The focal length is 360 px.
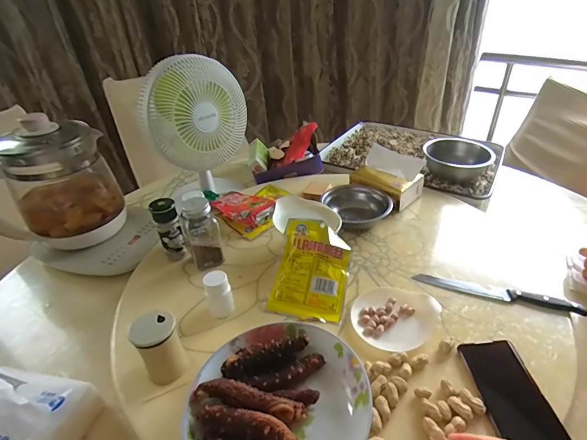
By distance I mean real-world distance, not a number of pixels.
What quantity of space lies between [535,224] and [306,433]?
2.463ft

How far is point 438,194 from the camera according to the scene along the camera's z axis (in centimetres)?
77.5

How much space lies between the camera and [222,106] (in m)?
0.708

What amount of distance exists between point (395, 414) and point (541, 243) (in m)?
0.584

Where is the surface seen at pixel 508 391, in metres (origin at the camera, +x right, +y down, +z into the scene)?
(0.267, 0.213, 0.418)

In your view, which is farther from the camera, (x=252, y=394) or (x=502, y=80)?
(x=502, y=80)

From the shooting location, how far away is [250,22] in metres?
1.424

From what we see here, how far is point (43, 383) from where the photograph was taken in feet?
1.462

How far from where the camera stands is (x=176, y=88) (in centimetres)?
63.5

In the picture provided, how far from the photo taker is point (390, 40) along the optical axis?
139.7 cm

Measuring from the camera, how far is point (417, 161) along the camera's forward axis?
737mm

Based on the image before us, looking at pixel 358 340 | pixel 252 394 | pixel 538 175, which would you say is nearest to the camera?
pixel 252 394

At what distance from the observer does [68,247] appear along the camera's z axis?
2.216 feet

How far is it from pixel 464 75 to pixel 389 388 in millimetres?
1333

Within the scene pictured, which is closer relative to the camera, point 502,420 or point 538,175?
point 502,420

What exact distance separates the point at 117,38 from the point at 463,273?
134.4 cm

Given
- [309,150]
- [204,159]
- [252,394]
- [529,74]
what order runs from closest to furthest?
[252,394] → [204,159] → [309,150] → [529,74]

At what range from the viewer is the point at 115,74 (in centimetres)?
126.7

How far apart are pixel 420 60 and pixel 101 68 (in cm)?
115.6

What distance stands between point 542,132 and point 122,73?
1.390m

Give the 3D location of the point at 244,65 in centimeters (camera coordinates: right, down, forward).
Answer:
(-19.3, -62.7, 147.4)

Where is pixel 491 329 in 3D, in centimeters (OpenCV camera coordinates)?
(27.5, 15.2, 47.0)
